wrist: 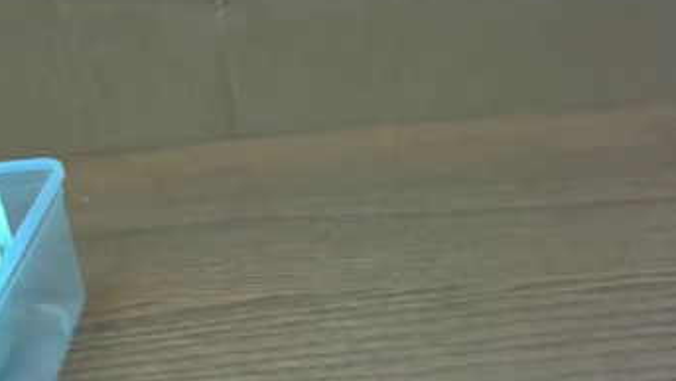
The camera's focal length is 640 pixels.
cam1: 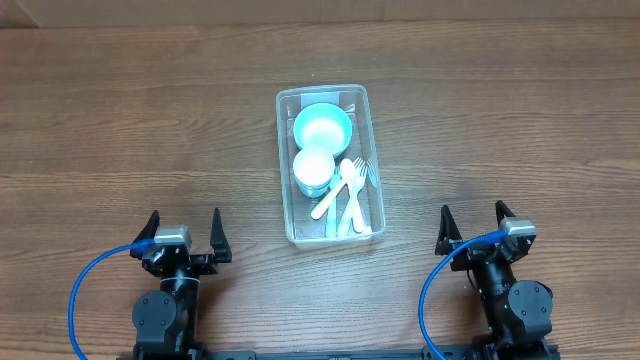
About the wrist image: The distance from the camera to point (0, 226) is 38.9 cm.
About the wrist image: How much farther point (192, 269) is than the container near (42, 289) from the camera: 11.6 cm.
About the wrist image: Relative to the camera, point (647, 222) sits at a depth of 45.5 cm.
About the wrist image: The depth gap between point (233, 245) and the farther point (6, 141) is 16.0 cm.
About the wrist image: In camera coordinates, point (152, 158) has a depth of 61.2 cm.
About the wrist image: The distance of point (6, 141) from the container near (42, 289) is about 36.7 cm.
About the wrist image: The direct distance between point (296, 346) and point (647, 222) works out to 25.2 cm.
